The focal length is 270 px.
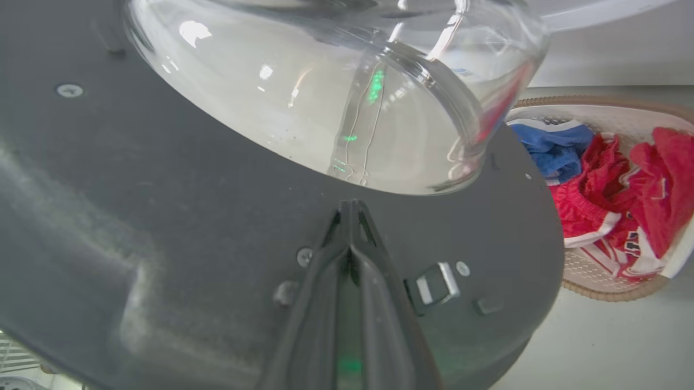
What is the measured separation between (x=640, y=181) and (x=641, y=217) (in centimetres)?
4.6

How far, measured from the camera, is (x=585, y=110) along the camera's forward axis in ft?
1.193

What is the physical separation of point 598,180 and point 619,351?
0.849ft

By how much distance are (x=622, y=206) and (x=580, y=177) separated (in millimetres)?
61

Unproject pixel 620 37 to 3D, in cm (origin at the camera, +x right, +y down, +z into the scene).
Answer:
(30.8, -17.2, 28.1)

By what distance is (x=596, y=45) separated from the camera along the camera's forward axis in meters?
0.311

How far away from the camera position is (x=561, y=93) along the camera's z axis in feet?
1.219

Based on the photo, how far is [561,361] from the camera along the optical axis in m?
0.437

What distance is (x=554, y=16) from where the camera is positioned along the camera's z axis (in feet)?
0.977

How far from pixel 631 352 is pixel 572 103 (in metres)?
0.370

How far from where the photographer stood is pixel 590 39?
30.6 centimetres

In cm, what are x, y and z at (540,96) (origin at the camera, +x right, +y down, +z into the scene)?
(29.7, -14.5, 39.9)

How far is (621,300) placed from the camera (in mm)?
381

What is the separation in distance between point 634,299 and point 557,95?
32.0cm

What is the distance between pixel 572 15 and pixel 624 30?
0.181 feet

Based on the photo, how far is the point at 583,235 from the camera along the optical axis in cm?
38.0

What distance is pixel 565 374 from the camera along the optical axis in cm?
42.9

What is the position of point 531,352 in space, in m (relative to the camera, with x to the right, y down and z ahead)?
(0.345, 0.297, 0.479)
